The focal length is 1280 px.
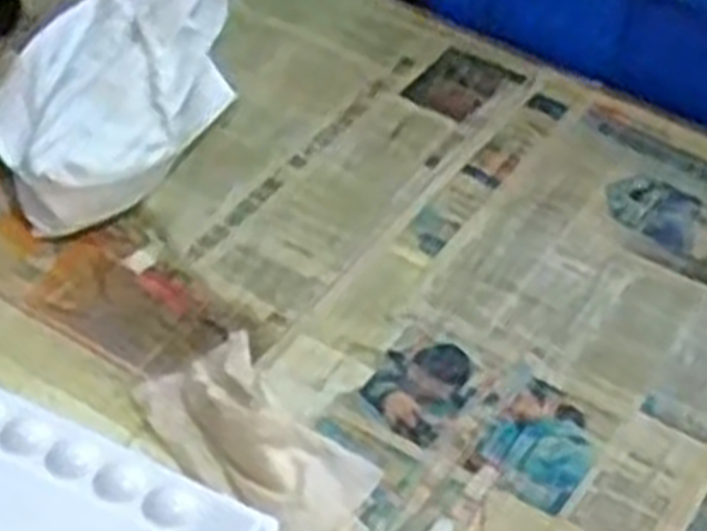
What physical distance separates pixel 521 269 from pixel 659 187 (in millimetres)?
158

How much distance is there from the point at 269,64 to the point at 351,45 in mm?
77

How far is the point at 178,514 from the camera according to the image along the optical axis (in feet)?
2.403

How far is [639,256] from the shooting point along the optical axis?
0.964 metres

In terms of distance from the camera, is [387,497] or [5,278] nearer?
[387,497]

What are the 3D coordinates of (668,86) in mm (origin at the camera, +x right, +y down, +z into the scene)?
(265, -150, 1089)

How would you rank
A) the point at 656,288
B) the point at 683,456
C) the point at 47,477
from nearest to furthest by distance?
the point at 47,477 < the point at 683,456 < the point at 656,288

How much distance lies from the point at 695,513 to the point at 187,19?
0.610 meters

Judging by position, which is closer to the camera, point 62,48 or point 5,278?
point 5,278

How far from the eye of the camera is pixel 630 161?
1.042m

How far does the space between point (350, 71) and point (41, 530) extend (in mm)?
530

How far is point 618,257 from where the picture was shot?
3.153ft

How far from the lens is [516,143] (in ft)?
3.454

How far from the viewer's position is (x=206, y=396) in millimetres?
828

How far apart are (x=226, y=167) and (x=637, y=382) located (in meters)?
0.361

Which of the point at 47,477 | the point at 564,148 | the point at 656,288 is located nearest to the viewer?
the point at 47,477

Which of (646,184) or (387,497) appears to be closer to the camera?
(387,497)

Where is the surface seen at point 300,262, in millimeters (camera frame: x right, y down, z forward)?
(-39, -2, 948)

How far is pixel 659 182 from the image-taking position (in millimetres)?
1032

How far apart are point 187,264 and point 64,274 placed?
3.48 inches

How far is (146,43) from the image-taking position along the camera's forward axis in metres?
1.088

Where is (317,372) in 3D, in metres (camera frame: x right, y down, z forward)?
(-0.025, 0.073, 0.873)

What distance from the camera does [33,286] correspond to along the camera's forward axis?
90.6 centimetres
